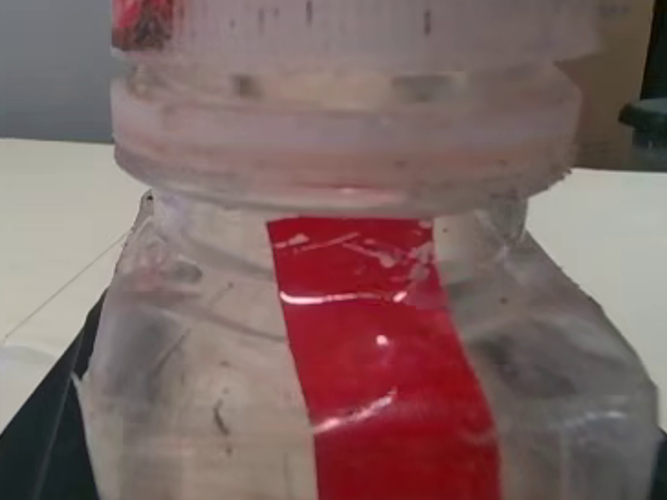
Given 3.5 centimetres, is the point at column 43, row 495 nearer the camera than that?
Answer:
No
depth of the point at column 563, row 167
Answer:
The point at column 563, row 167 sits about 7.1 centimetres away.
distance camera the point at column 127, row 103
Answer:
6.5 centimetres, roughly.
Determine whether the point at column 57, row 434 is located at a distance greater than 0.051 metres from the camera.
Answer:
Yes
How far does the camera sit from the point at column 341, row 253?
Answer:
Depth: 6.5 centimetres.
